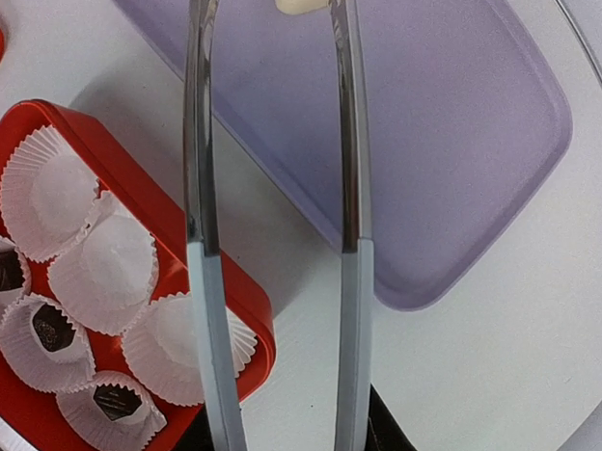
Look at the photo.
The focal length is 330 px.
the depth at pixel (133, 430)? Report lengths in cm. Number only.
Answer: 18.3
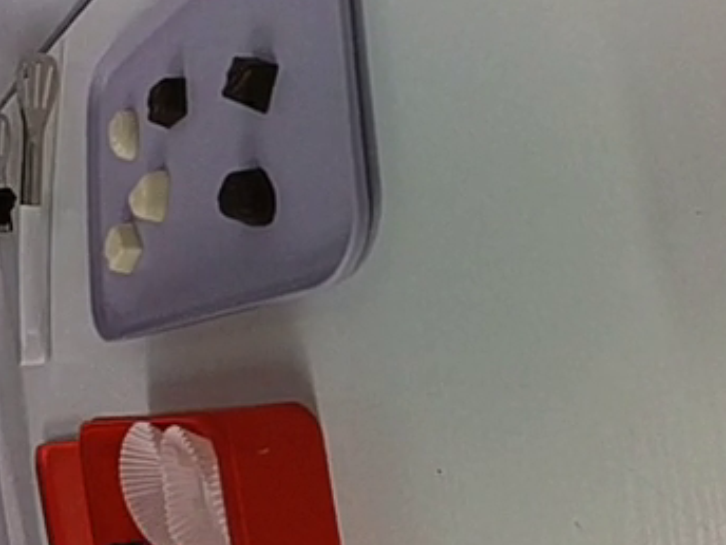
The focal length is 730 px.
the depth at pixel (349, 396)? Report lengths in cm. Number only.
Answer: 33.4
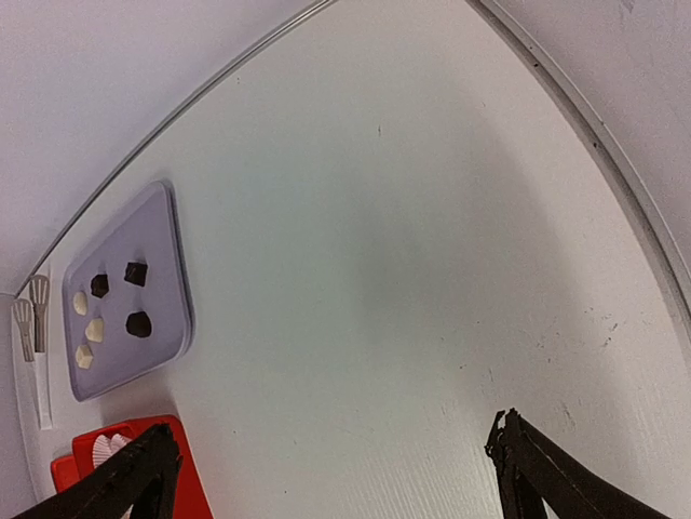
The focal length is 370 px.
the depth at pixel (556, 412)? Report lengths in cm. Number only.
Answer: 20.0
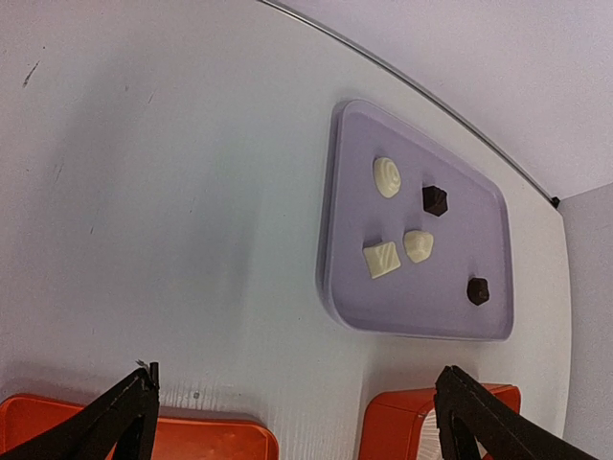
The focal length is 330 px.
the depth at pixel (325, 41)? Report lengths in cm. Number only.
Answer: 32.9
